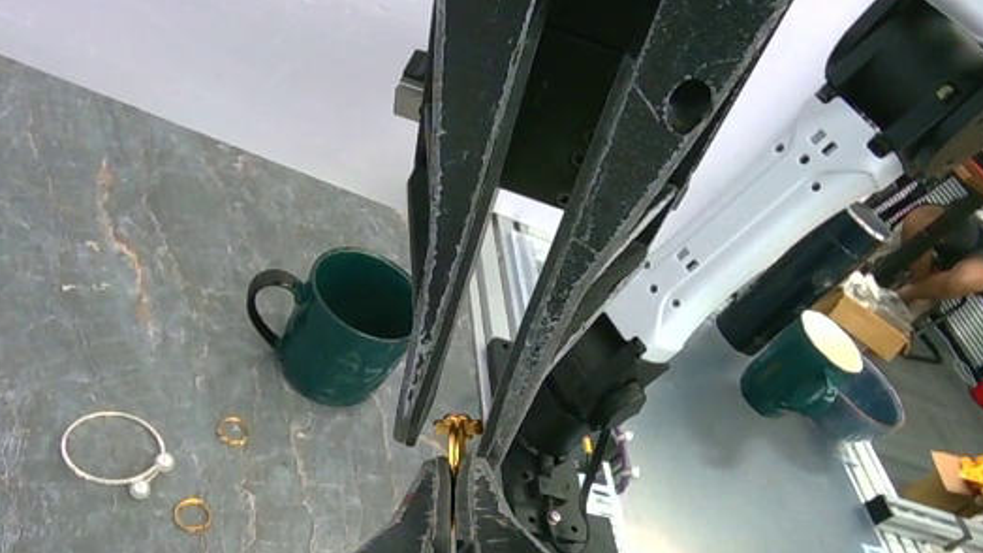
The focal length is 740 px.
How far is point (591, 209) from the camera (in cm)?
13.8
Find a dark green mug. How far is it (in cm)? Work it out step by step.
Pixel: (344, 337)
Endpoints: (317, 259), (361, 401)
Size in pixels = √((361 - 317)² + (401 - 259)²) = 149 px
Physical size ≈ 10.8 cm
Distance from the camera = focal length × physical size / size in pixels = 740 × 10.8 / 149 = 53.6 cm
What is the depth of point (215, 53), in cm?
66.3
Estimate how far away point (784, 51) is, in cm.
72.2
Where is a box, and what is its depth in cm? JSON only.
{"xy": [878, 335], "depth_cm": 303.5}
